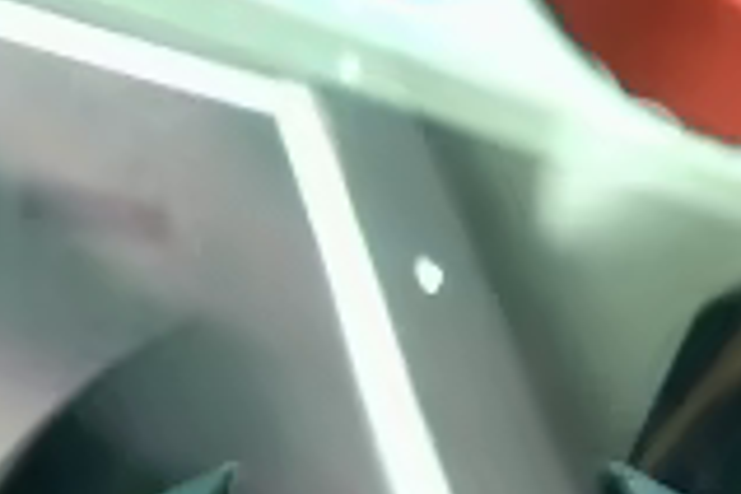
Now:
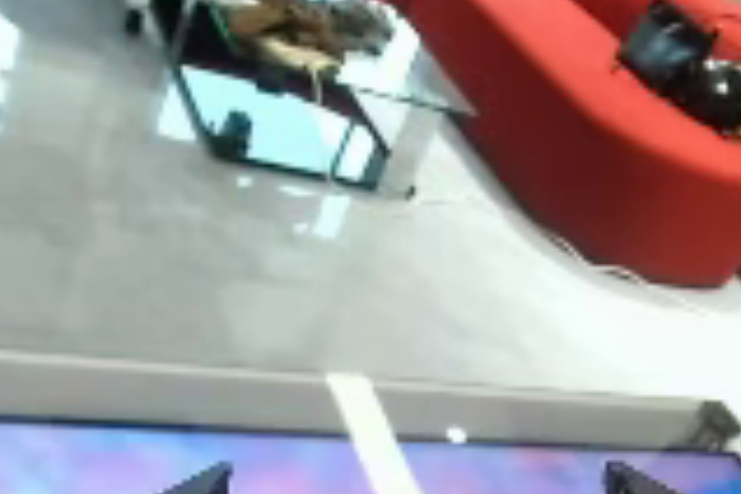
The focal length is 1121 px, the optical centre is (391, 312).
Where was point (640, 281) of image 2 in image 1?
[677, 123]
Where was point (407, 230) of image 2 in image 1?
[448, 21]
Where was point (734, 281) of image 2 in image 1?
out of view
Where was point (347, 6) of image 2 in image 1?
out of view
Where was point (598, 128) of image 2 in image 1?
out of view
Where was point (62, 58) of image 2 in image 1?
out of view
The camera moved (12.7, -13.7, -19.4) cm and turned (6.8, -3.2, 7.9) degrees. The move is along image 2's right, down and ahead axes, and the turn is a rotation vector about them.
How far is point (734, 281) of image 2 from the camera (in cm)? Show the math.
Match in image 1: out of view, so can't triangulate
Estimated depth: about 280.3 cm
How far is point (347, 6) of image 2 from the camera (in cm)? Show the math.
Match in image 1: out of view, so can't triangulate
Estimated depth: about 226.3 cm
